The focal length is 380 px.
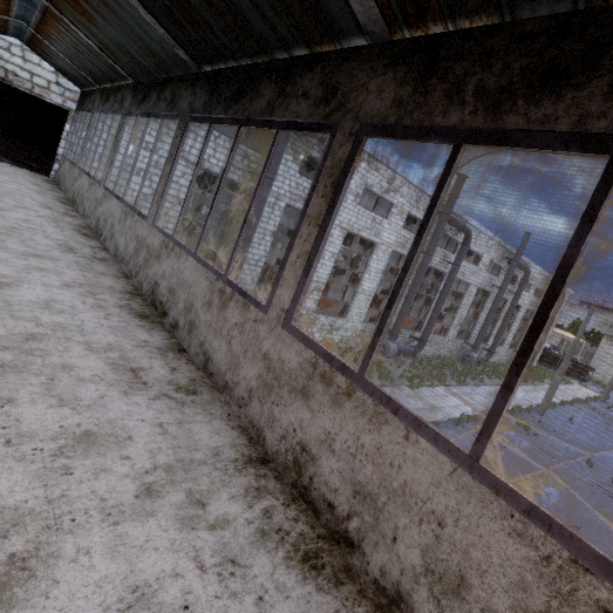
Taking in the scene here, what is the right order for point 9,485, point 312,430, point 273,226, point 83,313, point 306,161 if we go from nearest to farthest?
point 9,485
point 312,430
point 83,313
point 273,226
point 306,161

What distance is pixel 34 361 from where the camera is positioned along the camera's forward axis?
267 centimetres

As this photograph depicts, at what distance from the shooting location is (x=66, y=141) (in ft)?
38.1

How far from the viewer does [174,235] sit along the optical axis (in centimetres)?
443

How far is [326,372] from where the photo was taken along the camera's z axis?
93.7 inches

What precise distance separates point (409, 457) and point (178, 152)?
4524mm

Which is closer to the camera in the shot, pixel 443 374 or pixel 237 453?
pixel 237 453

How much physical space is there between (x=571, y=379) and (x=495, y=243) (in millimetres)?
32767

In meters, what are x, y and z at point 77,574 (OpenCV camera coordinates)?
(-0.87, 1.02, 1.54)

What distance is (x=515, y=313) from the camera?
41.9 metres

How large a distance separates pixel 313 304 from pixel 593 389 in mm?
50918

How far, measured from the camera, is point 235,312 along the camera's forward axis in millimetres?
3225

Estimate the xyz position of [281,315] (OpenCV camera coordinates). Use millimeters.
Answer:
(-177, 59, 2769)

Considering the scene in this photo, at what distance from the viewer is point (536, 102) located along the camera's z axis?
1.66 m

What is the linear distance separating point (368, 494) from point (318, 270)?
18.6 meters

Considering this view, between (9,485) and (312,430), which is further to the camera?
(312,430)

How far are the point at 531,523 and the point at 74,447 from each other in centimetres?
221

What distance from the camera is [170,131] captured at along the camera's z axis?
13.3m

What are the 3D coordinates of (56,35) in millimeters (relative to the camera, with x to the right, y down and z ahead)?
(-5053, -5501, 7312)

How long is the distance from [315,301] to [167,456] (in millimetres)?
19069

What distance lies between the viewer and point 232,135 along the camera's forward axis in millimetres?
29773

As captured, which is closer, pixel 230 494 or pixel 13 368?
pixel 230 494

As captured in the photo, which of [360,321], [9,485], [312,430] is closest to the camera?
[9,485]
